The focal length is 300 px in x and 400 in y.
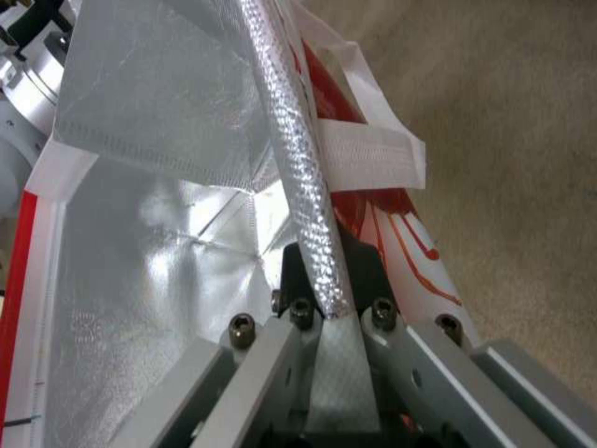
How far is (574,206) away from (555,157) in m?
0.09

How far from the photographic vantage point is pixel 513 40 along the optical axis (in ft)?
2.48

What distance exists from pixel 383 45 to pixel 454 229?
553 millimetres

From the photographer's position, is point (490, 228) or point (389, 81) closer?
point (490, 228)

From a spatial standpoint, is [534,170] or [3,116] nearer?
[3,116]

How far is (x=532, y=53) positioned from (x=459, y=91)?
16.6 centimetres

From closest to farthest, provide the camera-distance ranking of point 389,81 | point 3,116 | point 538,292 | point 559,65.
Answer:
point 3,116, point 538,292, point 559,65, point 389,81

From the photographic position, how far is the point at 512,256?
1.885 ft

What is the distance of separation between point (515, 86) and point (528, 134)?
11.4cm

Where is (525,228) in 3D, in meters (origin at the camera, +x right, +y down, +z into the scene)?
(0.444, 0.003, 0.585)

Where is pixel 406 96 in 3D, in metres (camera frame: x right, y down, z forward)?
(0.300, -0.273, 0.842)

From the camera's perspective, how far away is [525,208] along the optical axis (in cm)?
59.9

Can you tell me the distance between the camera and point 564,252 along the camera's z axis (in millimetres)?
542

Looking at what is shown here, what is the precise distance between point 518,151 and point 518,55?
22.2cm

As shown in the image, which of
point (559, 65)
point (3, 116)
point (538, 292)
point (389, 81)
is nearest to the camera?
point (3, 116)

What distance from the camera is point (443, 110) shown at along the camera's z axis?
77.2cm

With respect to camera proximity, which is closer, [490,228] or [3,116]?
[3,116]

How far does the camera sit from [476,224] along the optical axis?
2.050ft

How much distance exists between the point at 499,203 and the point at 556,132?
169 millimetres

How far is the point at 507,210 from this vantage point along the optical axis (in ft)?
2.01

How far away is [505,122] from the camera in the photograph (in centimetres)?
68.4

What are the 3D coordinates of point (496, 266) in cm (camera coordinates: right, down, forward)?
(38.1, 5.9, 57.7)

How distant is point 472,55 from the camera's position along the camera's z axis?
2.607 ft
